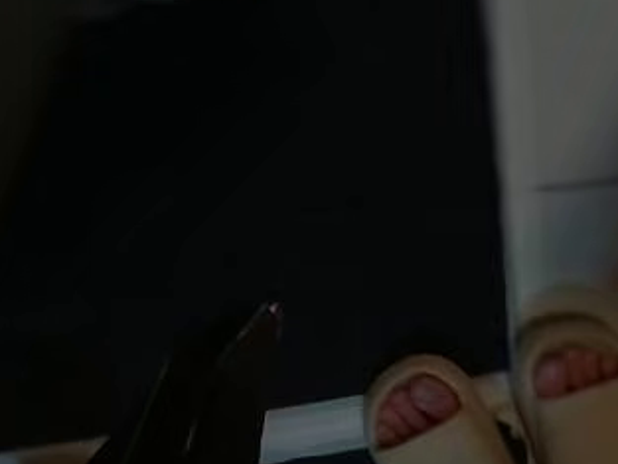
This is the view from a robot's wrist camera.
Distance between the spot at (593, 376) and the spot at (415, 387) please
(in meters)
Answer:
Around 0.17 meters
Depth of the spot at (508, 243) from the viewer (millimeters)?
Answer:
Around 704 millimeters
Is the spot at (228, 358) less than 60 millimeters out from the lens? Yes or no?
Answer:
No
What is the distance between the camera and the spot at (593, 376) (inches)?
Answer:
Around 28 inches
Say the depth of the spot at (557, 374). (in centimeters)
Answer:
Around 72 centimeters
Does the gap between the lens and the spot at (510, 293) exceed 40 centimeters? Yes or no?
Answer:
Yes
